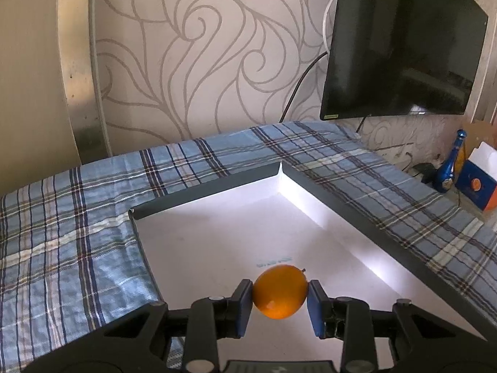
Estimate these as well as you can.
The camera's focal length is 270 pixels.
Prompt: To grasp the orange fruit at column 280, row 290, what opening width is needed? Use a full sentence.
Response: The real-world width of the orange fruit at column 280, row 290 is close to 3.1 cm.

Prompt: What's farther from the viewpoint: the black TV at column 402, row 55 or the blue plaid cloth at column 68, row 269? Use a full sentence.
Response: Of the pair the black TV at column 402, row 55 and the blue plaid cloth at column 68, row 269, the one farther out is the black TV.

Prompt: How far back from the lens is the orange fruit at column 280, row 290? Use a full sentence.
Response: Seen from the camera, the orange fruit at column 280, row 290 lies at a depth of 13.9 cm.

